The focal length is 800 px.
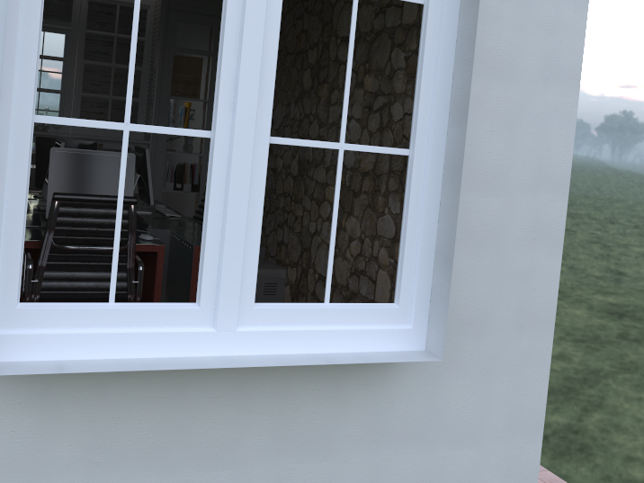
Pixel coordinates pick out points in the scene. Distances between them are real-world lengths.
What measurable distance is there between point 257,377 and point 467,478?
3.39 ft

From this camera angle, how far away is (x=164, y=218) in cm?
575

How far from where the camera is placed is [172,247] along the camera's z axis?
5.13m

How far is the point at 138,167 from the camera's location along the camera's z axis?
594 cm

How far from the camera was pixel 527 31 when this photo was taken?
309 centimetres

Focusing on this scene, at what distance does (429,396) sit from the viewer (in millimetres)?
3174

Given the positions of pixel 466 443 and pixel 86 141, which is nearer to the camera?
pixel 466 443

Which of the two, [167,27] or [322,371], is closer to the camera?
[322,371]

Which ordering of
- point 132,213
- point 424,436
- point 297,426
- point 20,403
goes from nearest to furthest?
1. point 20,403
2. point 297,426
3. point 424,436
4. point 132,213

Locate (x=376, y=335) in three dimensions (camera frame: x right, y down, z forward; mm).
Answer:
(195, 335, 2884)

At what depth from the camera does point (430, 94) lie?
2833 mm

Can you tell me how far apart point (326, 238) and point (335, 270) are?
0.83 feet

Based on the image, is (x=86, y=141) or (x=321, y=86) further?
(x=86, y=141)

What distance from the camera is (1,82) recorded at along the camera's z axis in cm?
218

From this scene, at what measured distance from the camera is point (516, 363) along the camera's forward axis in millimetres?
3317

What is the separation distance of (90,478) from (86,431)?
0.52 feet

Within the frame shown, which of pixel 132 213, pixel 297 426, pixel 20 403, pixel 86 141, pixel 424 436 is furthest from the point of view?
pixel 86 141

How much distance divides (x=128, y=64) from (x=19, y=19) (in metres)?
6.12

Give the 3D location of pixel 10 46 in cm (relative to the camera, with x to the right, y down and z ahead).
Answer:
(-90, -56, 227)

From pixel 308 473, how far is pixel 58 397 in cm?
96

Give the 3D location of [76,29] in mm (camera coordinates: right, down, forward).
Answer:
(-2466, -2124, 7886)

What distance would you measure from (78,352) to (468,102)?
1518mm

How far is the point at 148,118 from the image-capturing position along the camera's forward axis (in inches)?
320
